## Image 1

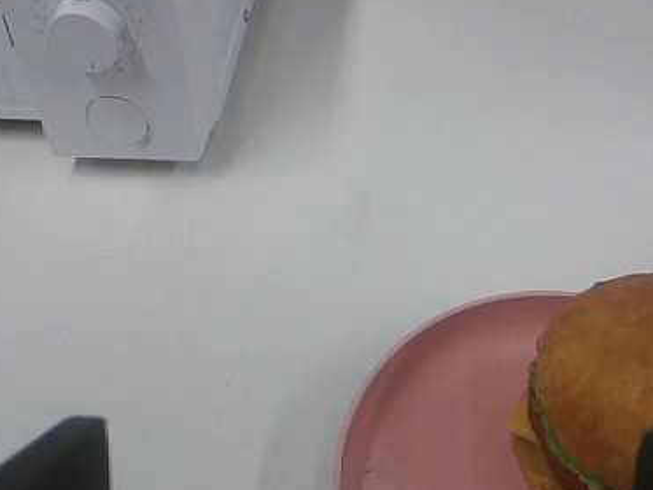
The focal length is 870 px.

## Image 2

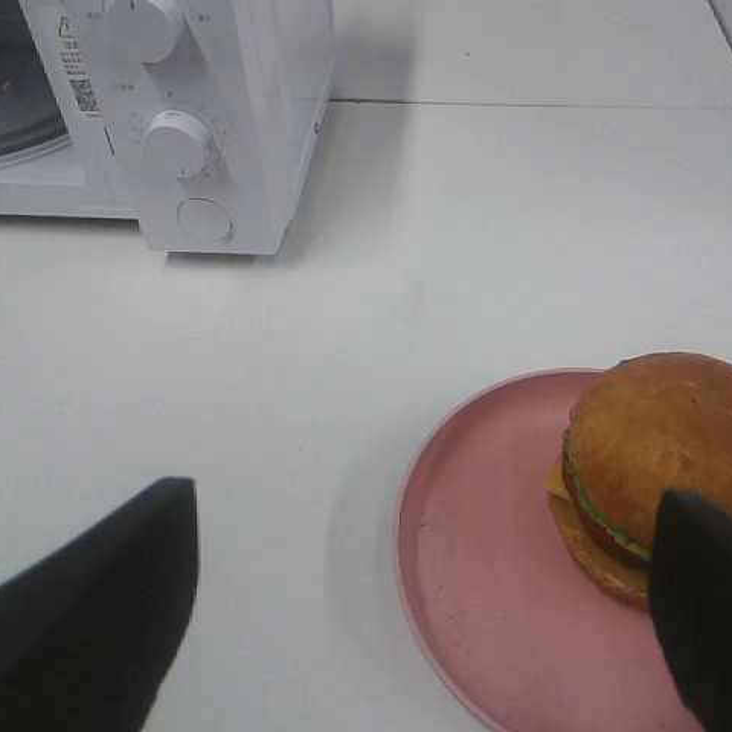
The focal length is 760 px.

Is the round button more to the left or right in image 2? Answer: Left
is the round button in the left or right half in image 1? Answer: Left
